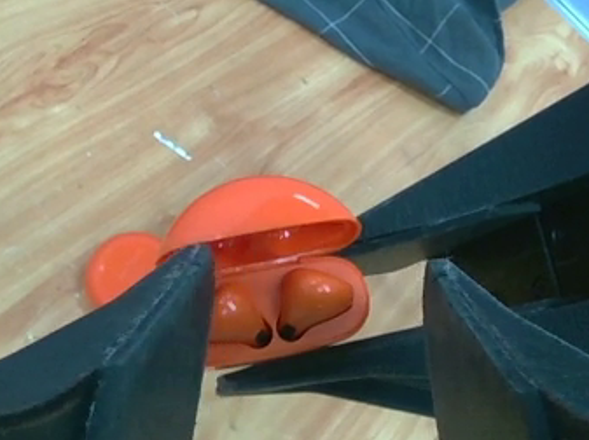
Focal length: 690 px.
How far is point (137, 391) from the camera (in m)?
0.095
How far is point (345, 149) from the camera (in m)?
0.448
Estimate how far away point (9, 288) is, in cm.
33.2
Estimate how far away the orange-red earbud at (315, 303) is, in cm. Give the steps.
Real span: about 1.6 cm
Edge pixels: (282, 303), (350, 303)
Span in the image = 350 - 282 = 68 px
Distance = focal length * real span / span in the image = 690 * 1.6 / 68 = 16.2 cm
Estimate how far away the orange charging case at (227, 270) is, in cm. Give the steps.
Real span: about 3.9 cm
Edge pixels: (207, 192), (250, 361)
Span in the image = sqrt((250 - 207)^2 + (361 - 192)^2) = 174 px
Distance = focal length * real span / span in the image = 690 * 3.9 / 174 = 15.5 cm
